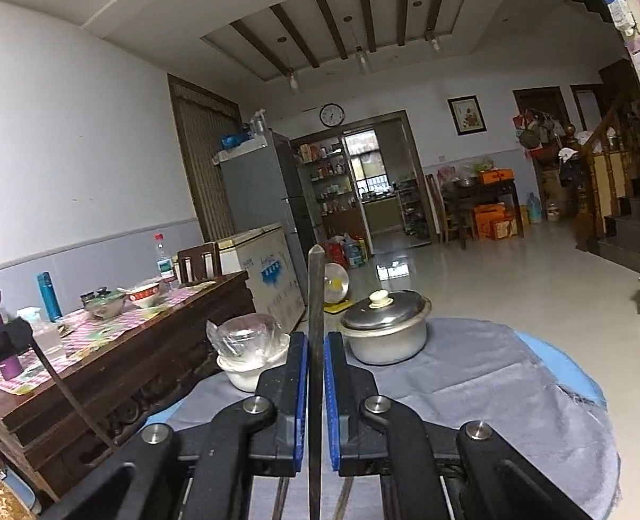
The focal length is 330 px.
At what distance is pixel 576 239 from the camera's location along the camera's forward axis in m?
2.781

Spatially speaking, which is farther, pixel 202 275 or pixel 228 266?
pixel 228 266

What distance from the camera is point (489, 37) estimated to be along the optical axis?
3.670 meters

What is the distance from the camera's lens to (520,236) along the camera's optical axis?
359.3cm

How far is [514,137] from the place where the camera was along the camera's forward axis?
4067mm

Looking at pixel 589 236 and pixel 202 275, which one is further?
pixel 589 236

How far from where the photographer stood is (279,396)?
0.279ft

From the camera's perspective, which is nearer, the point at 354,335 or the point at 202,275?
the point at 354,335

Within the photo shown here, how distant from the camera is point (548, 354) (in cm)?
49.3

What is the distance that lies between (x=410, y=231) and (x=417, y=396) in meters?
4.772

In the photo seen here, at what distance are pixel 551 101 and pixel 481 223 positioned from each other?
2.560 metres

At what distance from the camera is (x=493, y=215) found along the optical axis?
385.8cm

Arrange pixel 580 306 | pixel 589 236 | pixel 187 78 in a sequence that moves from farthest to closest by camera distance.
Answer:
1. pixel 187 78
2. pixel 589 236
3. pixel 580 306

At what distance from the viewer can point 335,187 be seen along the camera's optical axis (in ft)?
16.196

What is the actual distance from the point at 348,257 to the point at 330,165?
1.478 meters

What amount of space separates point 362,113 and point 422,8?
2002 mm

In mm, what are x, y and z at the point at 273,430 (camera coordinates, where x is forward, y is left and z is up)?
(73, 11, -43)

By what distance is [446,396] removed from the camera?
19.81 inches

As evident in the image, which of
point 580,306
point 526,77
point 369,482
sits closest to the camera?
point 369,482

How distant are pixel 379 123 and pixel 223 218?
2.827 metres

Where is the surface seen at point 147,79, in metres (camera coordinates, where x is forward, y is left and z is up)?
(2.215, 1.479, 1.556)

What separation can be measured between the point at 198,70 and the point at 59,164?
2.071 m

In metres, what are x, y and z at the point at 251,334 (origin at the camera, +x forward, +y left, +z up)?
(0.672, 0.146, -0.159)
